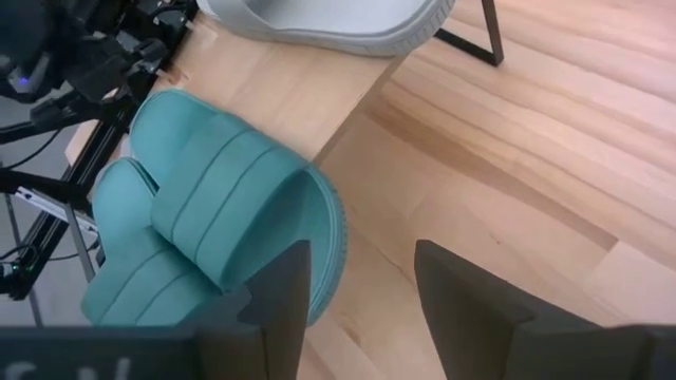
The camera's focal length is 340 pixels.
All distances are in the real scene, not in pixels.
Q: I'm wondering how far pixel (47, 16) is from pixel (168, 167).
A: Roughly 23.3 centimeters
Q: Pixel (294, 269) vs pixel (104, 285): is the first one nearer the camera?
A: Yes
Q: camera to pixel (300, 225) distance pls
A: Roughly 22.5 centimeters
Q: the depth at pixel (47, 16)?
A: Roughly 34.6 centimeters
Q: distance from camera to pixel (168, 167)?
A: Roughly 27.9 centimeters
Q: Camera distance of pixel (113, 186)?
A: Roughly 33.0 centimeters
